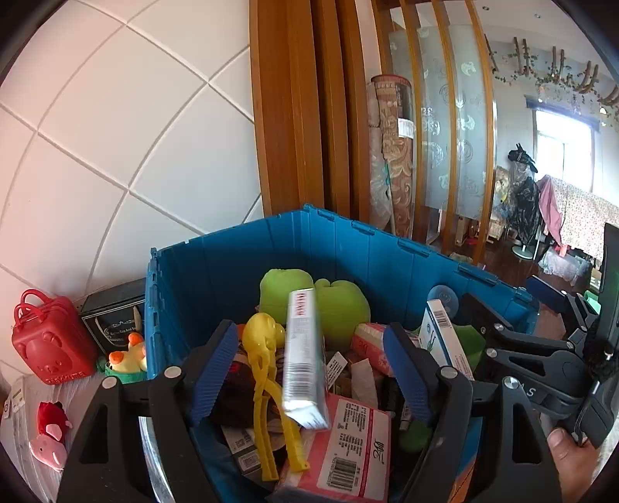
I need to know: is the surface at column 341, row 139 nearer the camera than the pink packet at column 347, row 452 is?
[a] Yes [b] No
Answer:
[b]
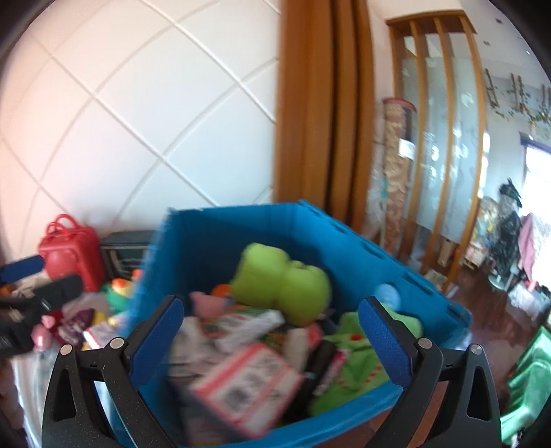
I need to know: is the surface at column 357, row 183 nearer the camera than the surface at column 209, row 360 is?
[a] Yes [b] No
Answer:
[b]
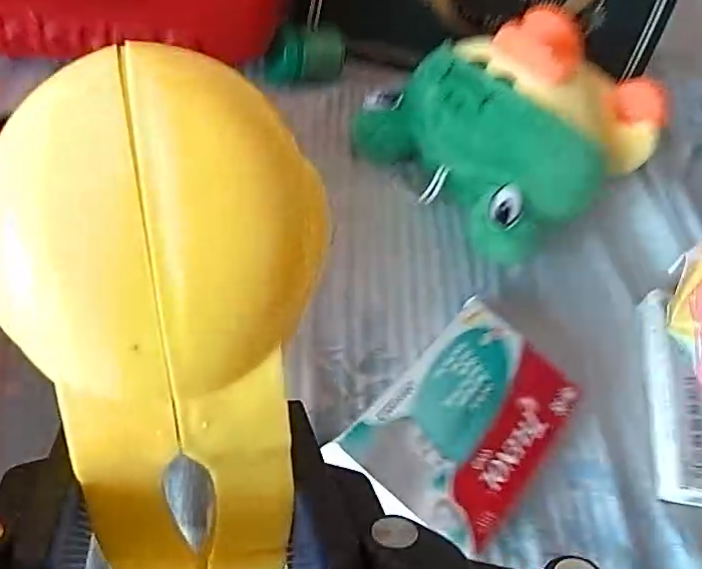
I need to know: is the green frog plush at column 514, row 133 nearer the camera than the tissue pack at column 469, row 429 is?
[a] Yes [b] No
Answer:
[b]
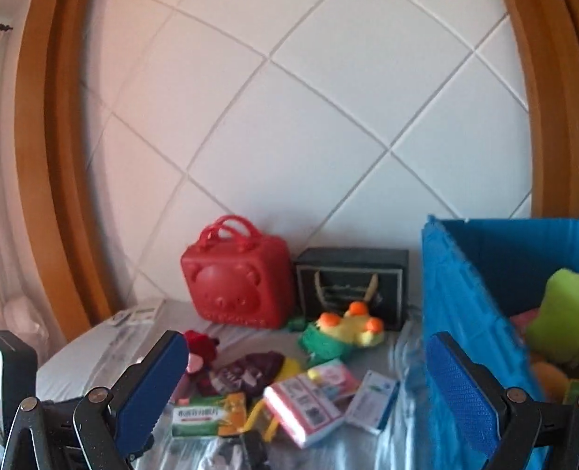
I need to know: is the surface at column 303, row 180 nearer the camera than the surface at column 256, row 381 is?
[a] Yes [b] No
Answer:
[b]
